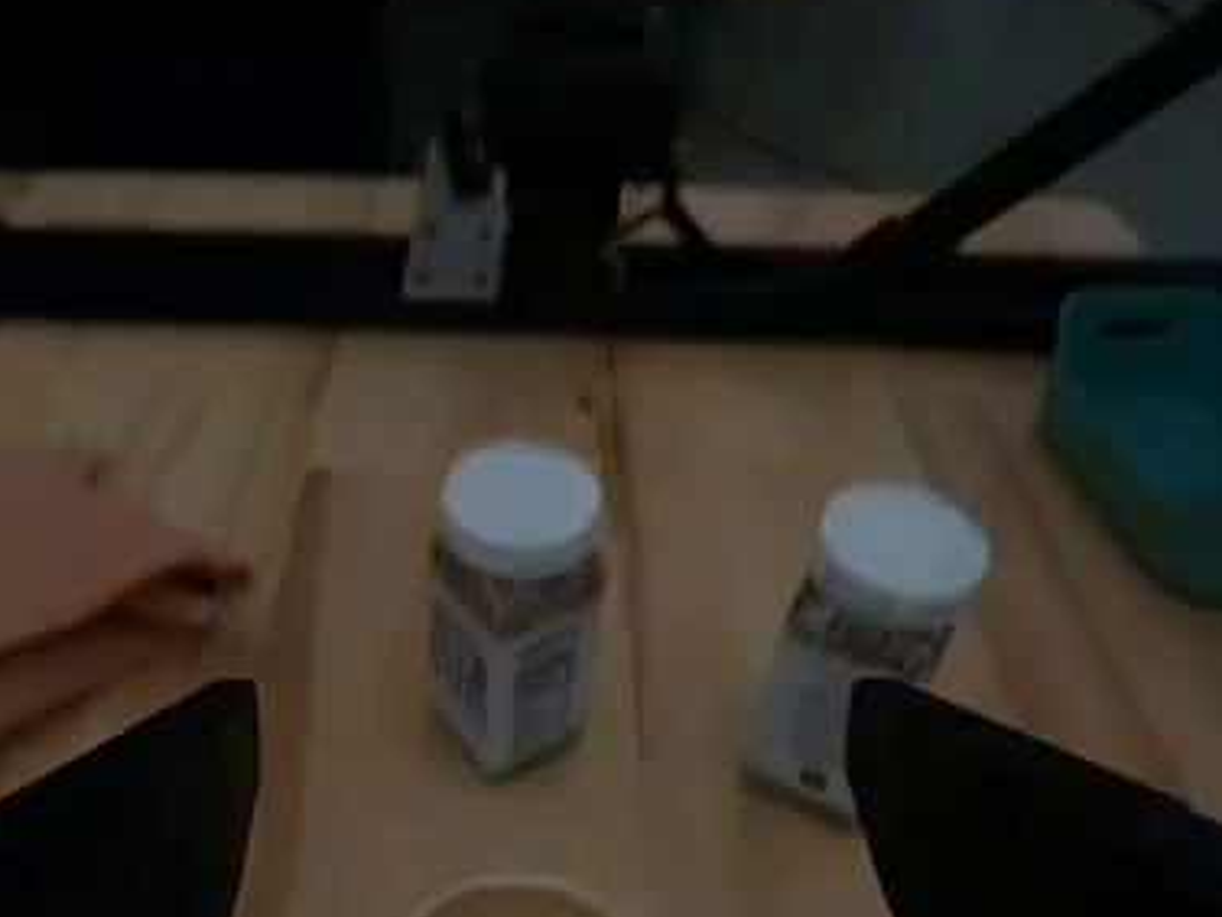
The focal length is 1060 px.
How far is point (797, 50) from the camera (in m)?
3.176
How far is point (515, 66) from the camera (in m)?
0.471
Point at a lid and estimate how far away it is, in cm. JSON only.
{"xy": [521, 486], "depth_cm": 30.3}
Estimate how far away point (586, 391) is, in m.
0.521
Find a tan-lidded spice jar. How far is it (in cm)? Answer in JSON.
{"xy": [515, 551], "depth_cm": 28.9}
